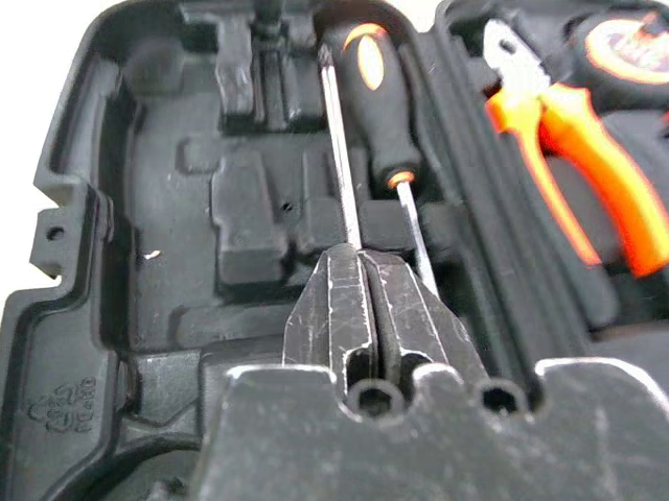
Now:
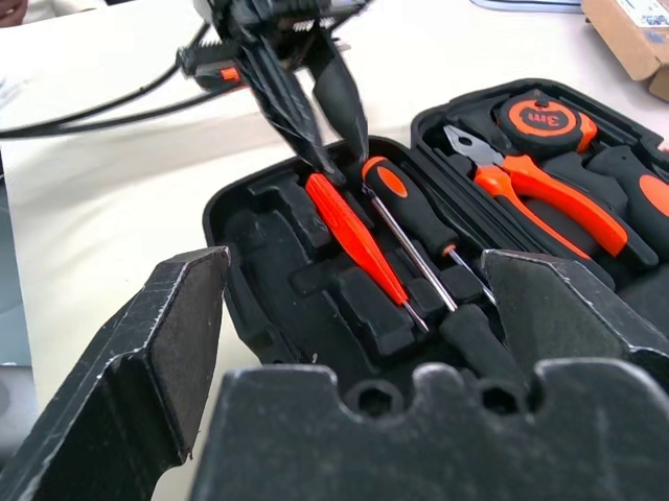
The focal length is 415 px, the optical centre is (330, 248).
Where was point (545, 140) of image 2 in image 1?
[621, 83]
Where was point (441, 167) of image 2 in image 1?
[451, 69]
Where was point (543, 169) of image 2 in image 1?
[598, 120]
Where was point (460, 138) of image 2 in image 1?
[502, 41]
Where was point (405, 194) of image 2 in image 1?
[376, 85]
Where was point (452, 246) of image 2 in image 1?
[407, 175]
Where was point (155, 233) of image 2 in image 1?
[54, 33]
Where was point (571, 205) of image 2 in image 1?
[611, 181]
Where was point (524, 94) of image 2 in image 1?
[630, 12]
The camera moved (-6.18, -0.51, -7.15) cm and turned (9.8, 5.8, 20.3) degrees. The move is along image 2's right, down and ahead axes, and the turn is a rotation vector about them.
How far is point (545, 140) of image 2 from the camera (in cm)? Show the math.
Match in image 1: (621, 83)
Lens distortion: small
Corrected for the turn = (621, 83) rotated by (-9.8, -5.8, -20.3) degrees = (494, 94)
Shift in x = 494 - 545 = -51 px
Pixels from centre = 494 - 330 = 164 px
Depth = (focal length · move right - pixels from centre · move ahead) / shift = (415 · (-6.18) - 164 · (-7.15)) / (-51) = (-2564.7 - (-1172.6)) / (-51) = -1392.1 / (-51) = 27.3 cm
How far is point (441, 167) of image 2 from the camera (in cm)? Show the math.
Match in image 1: (451, 69)
Lens distortion: small
Corrected for the turn = (451, 69) rotated by (-9.8, -5.8, -20.3) degrees = (350, 128)
Shift in x = 350 - 441 = -91 px
Pixels from centre = 350 - 330 = 20 px
Depth = (focal length · move right - pixels from centre · move ahead) / shift = (415 · (-6.18) - 20 · (-7.15)) / (-91) = (-2564.7 - (-143)) / (-91) = -2421.7 / (-91) = 26.6 cm
